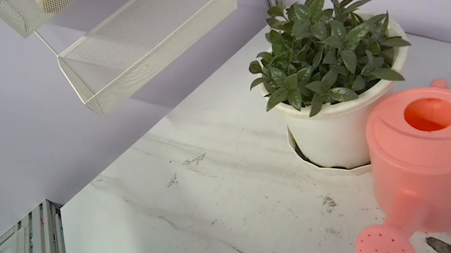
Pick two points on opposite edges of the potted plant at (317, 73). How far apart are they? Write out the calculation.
Actual span ≈ 13.6 cm
Edges: (258, 54), (383, 96)
Span in the image = sqrt((383 - 258)^2 + (96 - 54)^2) = 132 px
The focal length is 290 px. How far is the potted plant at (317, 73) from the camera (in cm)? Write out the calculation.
Distance from the camera = focal length * actual span / span in the image = 290 * 13.6 / 132 = 29.9 cm
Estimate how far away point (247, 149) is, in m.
0.50
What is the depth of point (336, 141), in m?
0.34
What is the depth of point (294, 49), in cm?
31.2
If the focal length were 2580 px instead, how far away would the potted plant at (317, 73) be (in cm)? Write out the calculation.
Distance from the camera = focal length * actual span / span in the image = 2580 * 13.6 / 132 = 265.8 cm
